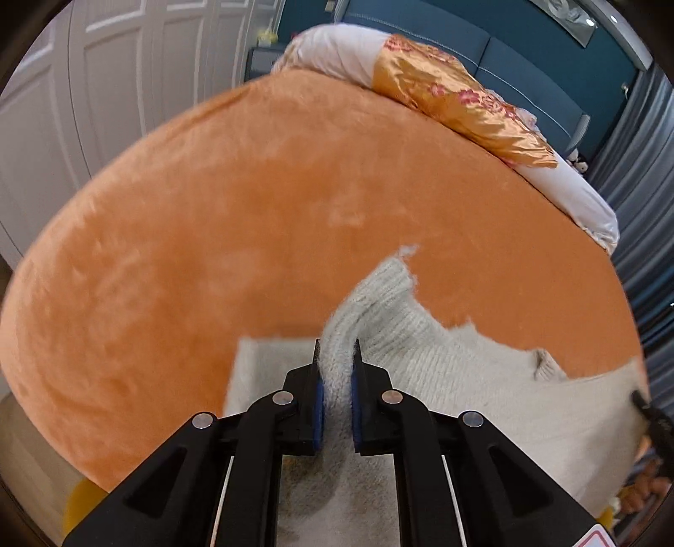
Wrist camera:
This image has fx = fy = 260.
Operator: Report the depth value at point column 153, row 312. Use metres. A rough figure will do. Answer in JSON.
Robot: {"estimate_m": 0.17}
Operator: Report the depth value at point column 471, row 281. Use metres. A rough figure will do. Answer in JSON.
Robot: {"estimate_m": 0.30}
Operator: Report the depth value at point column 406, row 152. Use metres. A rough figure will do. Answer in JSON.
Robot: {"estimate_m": 0.46}
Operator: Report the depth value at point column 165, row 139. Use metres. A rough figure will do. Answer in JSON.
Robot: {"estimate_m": 0.30}
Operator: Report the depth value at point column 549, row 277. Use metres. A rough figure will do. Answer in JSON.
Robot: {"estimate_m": 0.38}
